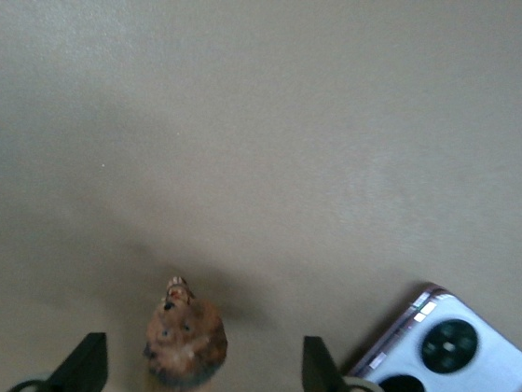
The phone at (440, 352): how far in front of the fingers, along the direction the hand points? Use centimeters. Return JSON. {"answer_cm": 2.9}
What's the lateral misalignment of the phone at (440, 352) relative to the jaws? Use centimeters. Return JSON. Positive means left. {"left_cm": -12.5}
